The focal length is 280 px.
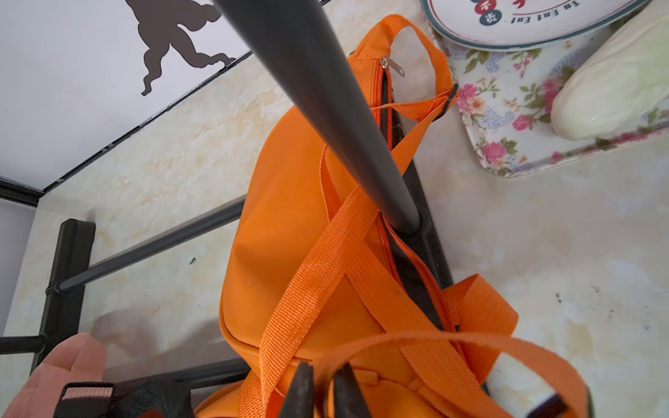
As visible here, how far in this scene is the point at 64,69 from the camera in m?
0.467

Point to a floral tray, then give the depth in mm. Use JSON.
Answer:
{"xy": [510, 117], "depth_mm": 263}

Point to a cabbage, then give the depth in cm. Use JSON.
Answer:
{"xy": [638, 60], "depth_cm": 20.6}

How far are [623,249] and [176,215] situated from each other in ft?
1.621

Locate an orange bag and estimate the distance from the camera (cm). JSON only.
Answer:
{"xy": [287, 254], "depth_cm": 22.2}

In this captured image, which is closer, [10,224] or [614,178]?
[614,178]

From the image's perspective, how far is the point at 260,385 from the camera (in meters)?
0.181

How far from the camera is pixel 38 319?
496mm

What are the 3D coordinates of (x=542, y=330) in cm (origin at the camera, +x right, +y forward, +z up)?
(15.0, 21.0, -8.2)

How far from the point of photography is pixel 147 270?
16.18 inches

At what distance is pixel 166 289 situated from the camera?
38.3 centimetres

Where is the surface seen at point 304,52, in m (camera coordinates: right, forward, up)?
(-0.009, 0.088, 0.045)

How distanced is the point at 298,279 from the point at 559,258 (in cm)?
19.7

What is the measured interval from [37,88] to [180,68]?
0.248 metres

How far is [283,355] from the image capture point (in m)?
0.163

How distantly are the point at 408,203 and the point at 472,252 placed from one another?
3.55 inches

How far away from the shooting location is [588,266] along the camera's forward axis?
0.694 ft

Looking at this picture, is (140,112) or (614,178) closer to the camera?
(614,178)

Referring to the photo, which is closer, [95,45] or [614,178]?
[614,178]

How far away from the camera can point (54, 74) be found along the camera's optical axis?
470mm
